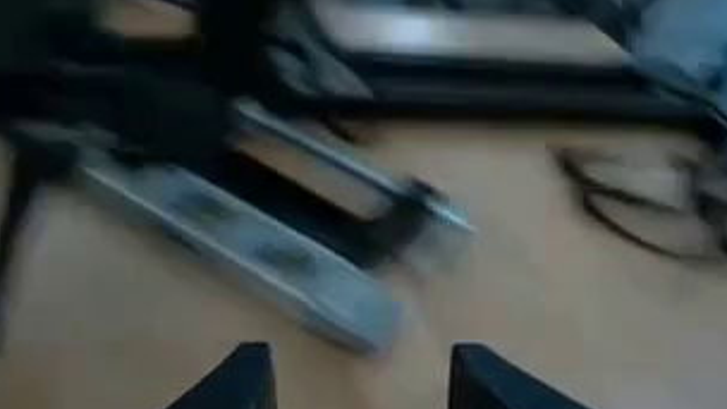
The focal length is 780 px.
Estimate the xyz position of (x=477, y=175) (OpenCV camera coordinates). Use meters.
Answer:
(0.070, -0.018, 0.507)

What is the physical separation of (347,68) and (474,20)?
22.2 cm

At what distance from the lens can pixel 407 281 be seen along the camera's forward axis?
1.337ft

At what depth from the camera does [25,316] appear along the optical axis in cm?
32.5

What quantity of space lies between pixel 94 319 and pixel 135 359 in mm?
30

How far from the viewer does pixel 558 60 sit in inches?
25.74

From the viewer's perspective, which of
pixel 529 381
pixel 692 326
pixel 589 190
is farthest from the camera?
pixel 589 190

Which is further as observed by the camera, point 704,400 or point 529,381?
point 704,400

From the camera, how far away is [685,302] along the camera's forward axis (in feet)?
1.473

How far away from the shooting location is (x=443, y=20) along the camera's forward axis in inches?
27.84

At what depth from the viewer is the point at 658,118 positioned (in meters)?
0.614

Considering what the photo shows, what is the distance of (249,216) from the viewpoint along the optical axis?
395mm

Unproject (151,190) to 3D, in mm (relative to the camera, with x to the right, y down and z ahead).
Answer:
(-110, -7, 395)

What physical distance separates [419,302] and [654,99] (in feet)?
1.058

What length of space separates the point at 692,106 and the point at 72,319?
0.492 metres

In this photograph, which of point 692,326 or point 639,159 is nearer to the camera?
point 692,326

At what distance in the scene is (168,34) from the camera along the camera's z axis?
537mm

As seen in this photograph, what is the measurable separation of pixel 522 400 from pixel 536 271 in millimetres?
362

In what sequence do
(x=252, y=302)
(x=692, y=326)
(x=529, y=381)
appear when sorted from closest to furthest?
(x=529, y=381), (x=252, y=302), (x=692, y=326)

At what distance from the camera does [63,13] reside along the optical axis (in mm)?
224

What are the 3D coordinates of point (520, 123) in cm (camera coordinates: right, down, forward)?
(11.1, -5.8, 57.9)

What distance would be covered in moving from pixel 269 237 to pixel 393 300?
6.8 cm

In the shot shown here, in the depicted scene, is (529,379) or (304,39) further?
(304,39)
